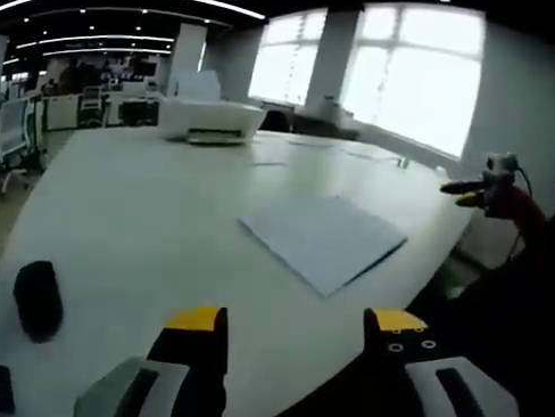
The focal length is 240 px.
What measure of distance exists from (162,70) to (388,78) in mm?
5588

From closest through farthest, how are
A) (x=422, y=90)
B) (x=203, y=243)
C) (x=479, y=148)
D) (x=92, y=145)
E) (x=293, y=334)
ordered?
(x=293, y=334) → (x=203, y=243) → (x=92, y=145) → (x=479, y=148) → (x=422, y=90)

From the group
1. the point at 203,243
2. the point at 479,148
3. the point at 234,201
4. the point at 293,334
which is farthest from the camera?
the point at 479,148

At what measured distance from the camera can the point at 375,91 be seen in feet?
8.14

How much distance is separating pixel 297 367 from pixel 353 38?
3.45 metres

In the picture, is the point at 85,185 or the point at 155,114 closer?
the point at 85,185

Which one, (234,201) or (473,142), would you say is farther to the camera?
(473,142)

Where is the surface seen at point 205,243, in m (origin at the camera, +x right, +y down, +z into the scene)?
(-0.104, 0.050, 0.333)

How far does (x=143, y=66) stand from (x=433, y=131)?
6.57 m

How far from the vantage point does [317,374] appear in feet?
0.60

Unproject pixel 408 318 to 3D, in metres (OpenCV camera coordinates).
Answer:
(0.057, 0.049, 0.087)

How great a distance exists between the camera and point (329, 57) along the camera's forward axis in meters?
2.85

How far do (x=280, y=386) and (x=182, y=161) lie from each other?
2.005ft

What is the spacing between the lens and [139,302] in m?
0.21

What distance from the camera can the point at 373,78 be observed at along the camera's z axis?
246.4 centimetres

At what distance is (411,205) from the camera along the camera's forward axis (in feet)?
2.24

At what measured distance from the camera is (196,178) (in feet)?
1.77

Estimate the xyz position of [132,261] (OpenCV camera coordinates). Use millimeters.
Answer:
(-184, 68, 260)

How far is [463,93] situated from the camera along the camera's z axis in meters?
1.67

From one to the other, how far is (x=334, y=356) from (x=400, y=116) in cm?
274.6

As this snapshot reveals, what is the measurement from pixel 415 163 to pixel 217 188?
1.70 m

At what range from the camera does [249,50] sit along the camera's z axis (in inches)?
170.01
